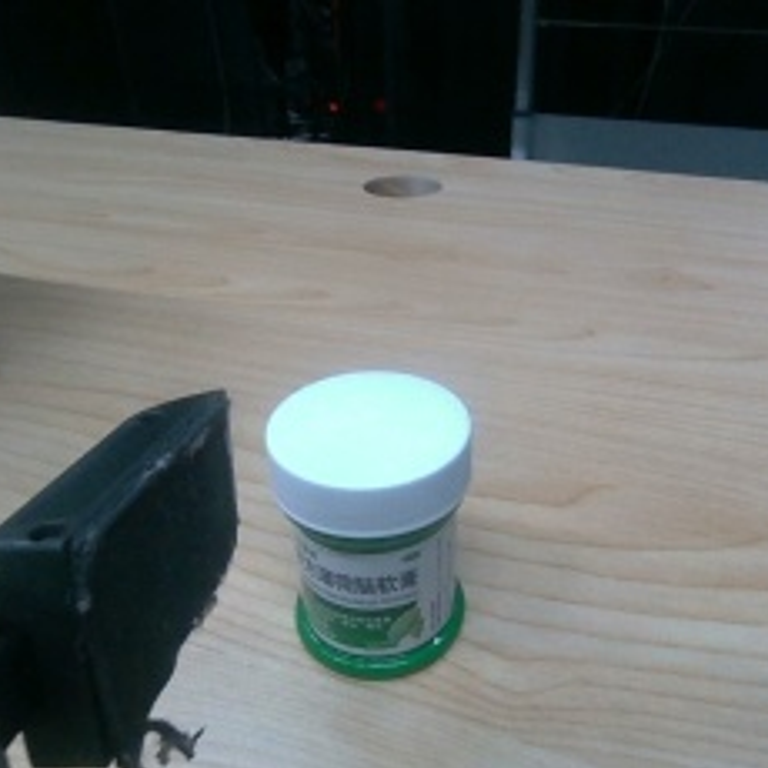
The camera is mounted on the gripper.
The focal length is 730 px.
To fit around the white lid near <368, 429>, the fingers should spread 3.6 cm.
